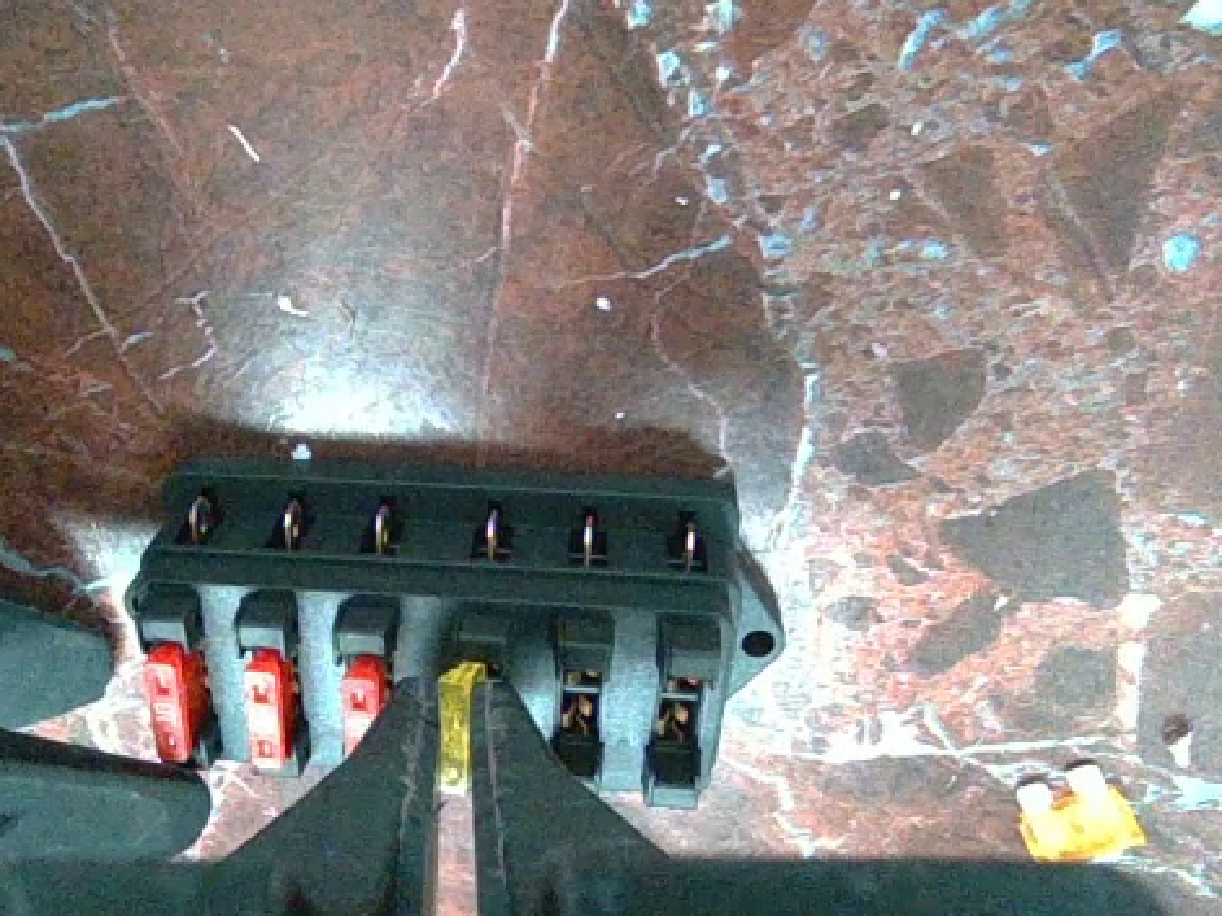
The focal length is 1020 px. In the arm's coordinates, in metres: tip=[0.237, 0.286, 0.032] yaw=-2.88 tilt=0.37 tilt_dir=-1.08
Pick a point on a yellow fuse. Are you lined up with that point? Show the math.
Yellow fuse: at (1080, 826)
Going straight down, the gripper lands at: (436, 669)
Gap right in the image ≈ 0.115 m
Gap up in the image ≈ -0.042 m
Image right, in the arm's axes = (cos(yaw), sin(yaw)) = (cos(-2.88), sin(-2.88)) = (-0.966, -0.259)
Image up, in the arm's axes = (-sin(yaw), cos(yaw)) = (0.259, -0.966)
Move = gap right · image right + gap up · image up = 0.115 · (-0.966, -0.259) + (-0.042) · (0.259, -0.966) = (-0.122, 0.011) m
Target = tip + move = (0.237, 0.286) + (-0.122, 0.011) = (0.115, 0.297) m
Distance to move = √((-0.122)² + 0.011²) = 0.122 m
Lined up (within 0.02 m)? 0.122 ≥ 0.02, so no
